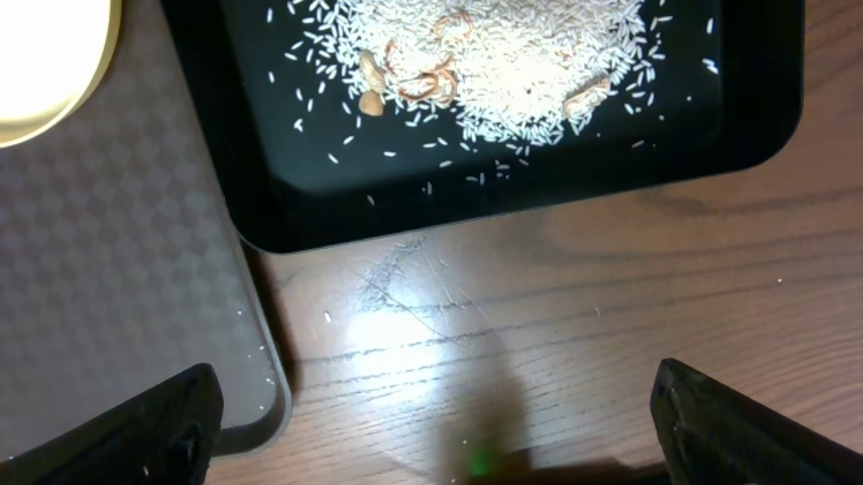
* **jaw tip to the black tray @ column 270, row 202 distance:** 7 inches
